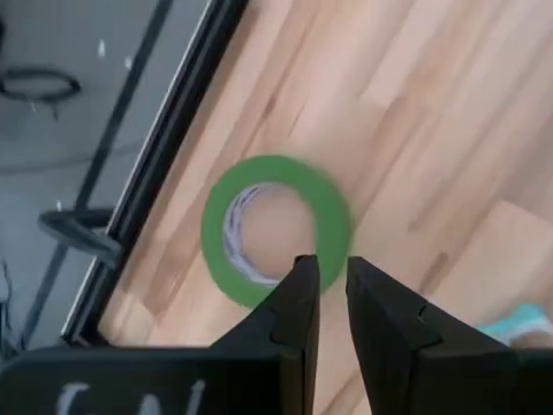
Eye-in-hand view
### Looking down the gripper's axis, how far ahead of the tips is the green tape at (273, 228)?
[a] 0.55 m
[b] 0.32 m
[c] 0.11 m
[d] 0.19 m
[d] 0.19 m

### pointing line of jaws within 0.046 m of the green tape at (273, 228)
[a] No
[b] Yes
[a] No

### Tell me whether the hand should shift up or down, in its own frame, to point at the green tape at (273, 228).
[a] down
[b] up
[a] down

